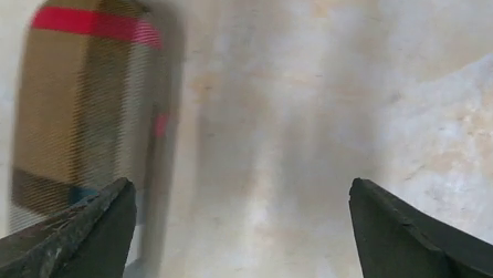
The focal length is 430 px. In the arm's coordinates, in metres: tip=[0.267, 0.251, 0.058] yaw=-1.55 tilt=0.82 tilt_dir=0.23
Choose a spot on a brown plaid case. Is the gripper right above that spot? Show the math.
Brown plaid case: at (91, 117)
Spot straight below the gripper: (268, 165)
Gap right in the picture ~ -0.063 m
Gap up in the picture ~ 0.021 m
Picture right, in the arm's axes = (cos(yaw), sin(yaw)) = (cos(-1.55), sin(-1.55)) = (0.021, -1.000)
Picture up, in the arm's axes = (-sin(yaw), cos(yaw)) = (1.000, 0.021)
Move = gap right * picture right + gap up * picture up = -0.063 * (0.021, -1.000) + 0.021 * (1.000, 0.021) = (0.020, 0.063) m
Target = tip + move = (0.267, 0.251) + (0.020, 0.063) = (0.287, 0.314) m
Distance to move = sqrt(0.020**2 + 0.063**2) = 0.066 m
Lined up (within 0.02 m)? 0.066 >= 0.02, so no
